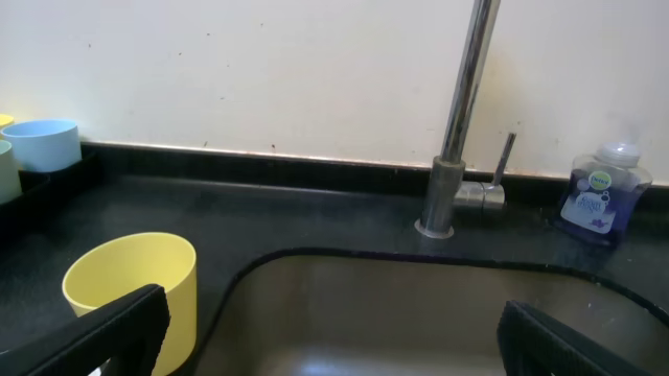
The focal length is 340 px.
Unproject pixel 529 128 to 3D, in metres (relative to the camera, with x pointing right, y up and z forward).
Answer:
(0.284, 0.094, 0.495)

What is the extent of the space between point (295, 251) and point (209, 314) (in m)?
0.12

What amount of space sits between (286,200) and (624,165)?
427mm

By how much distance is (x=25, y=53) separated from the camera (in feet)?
1.60

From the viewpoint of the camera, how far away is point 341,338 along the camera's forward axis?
41.4 centimetres

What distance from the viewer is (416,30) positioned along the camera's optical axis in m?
0.45

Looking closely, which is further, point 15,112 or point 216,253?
point 15,112

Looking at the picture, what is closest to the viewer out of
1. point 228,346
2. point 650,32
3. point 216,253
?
point 228,346

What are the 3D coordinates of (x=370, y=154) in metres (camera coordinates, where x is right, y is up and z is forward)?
(0.054, 0.060, 0.525)

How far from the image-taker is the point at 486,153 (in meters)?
0.51

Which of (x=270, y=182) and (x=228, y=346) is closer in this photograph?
(x=228, y=346)

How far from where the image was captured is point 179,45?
1.557 feet

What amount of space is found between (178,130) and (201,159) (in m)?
0.06

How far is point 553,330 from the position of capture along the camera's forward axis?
76mm

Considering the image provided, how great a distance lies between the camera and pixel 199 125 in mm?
521

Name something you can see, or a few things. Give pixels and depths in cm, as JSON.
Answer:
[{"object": "faucet", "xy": [465, 115], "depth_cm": 37.8}, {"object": "blue soap bottle", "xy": [598, 193], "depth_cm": 42.2}]

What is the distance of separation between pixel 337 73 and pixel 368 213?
20.1 cm

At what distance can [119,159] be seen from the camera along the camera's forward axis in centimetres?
52.3
